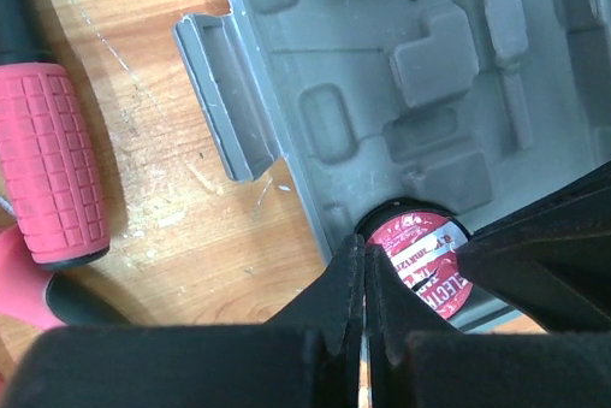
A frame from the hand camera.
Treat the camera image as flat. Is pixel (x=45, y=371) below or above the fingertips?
below

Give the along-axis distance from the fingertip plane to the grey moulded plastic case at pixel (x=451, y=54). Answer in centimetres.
4.7 cm

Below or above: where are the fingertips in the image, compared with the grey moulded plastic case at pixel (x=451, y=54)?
below

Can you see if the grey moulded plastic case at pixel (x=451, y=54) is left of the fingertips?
no

